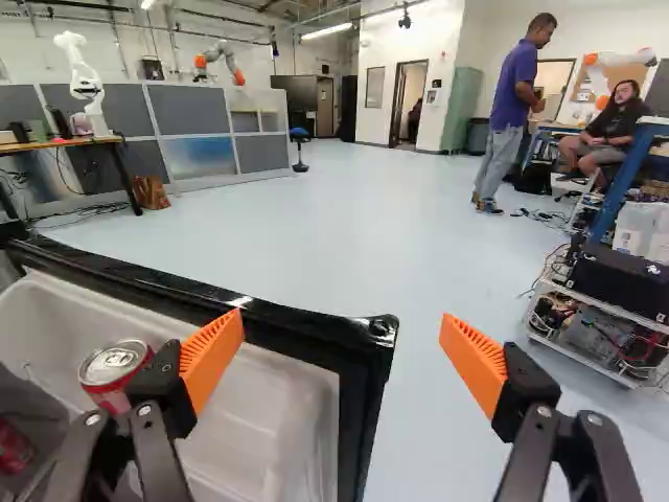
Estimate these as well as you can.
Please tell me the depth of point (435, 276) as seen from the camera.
1.71 m

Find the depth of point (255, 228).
2.37 m

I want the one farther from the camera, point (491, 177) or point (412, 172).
point (412, 172)

